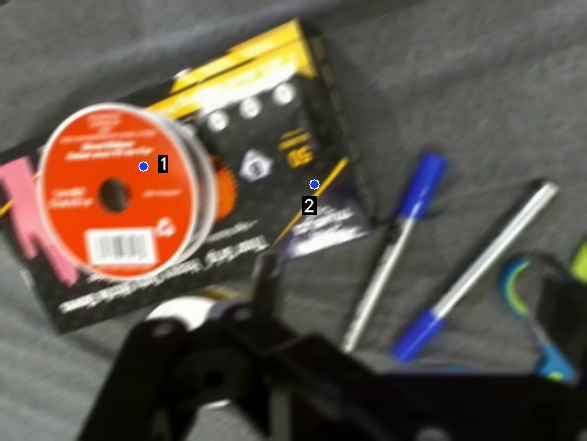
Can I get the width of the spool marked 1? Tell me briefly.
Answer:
The real-world width of the spool marked 1 is close to 101 millimeters.
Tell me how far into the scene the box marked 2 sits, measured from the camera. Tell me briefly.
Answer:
From the viewpoint of this photo, the box marked 2 is 272 millimeters away.
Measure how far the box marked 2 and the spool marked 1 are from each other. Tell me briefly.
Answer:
The spool marked 1 lies at a distance from the box marked 2 of about 97 millimeters.
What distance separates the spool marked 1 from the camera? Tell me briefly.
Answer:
The camera is separated from the spool marked 1 by 247 millimeters.
